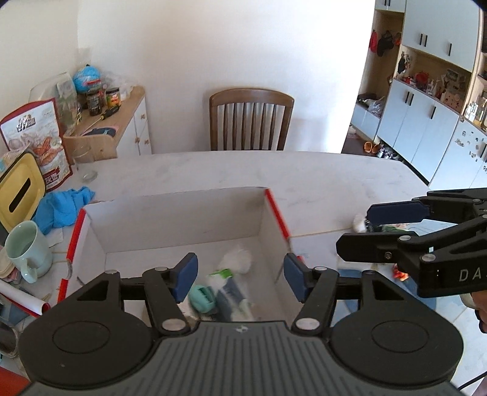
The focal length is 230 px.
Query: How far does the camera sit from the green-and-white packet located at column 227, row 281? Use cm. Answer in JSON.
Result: {"result_cm": 28.7}
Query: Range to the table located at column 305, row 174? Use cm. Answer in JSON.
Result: {"result_cm": 57.4}
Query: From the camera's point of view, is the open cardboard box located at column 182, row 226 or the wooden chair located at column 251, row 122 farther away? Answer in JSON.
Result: {"result": "wooden chair"}
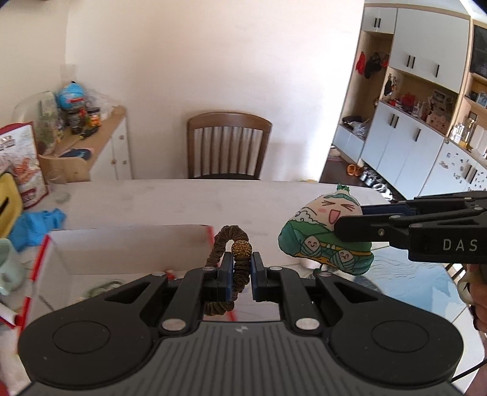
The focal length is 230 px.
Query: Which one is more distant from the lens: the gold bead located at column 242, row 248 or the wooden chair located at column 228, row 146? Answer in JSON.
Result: {"result": "wooden chair"}
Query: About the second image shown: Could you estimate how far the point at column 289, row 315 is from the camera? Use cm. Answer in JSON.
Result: {"result_cm": 6.5}
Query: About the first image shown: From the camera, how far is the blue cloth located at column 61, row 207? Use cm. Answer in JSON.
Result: {"result_cm": 35.8}
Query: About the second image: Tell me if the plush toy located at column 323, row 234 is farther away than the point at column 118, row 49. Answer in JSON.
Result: {"result": false}
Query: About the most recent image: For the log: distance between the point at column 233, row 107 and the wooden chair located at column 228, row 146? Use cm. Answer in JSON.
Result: {"result_cm": 22.4}
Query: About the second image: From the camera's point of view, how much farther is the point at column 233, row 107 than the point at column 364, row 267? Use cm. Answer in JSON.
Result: {"result_cm": 102.7}
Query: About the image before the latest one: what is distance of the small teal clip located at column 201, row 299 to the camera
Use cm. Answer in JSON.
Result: {"result_cm": 26.8}
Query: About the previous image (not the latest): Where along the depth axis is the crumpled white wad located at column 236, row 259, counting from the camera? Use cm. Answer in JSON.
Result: {"result_cm": 33.2}
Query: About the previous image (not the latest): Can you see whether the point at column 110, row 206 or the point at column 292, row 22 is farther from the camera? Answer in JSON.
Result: {"result": "point at column 292, row 22"}
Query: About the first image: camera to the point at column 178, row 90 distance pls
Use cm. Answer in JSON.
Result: {"result_cm": 105.7}
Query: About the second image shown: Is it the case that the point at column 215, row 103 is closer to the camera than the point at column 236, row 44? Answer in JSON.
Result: {"result": false}
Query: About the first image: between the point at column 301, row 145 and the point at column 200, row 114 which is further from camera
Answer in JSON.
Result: {"result": "point at column 301, row 145"}
